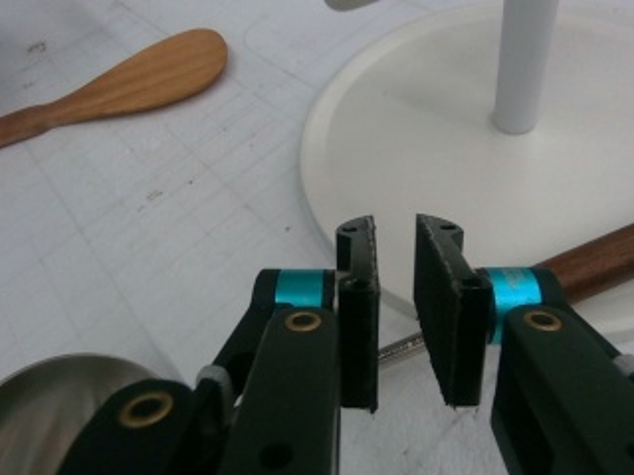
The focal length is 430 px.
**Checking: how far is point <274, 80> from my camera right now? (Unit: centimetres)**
27.3 cm

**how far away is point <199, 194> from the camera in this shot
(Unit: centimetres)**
23.1 cm

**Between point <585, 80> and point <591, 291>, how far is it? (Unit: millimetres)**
120 mm

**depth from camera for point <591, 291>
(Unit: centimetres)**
13.4 cm

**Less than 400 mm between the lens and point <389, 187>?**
yes

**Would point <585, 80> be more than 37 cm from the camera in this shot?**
no

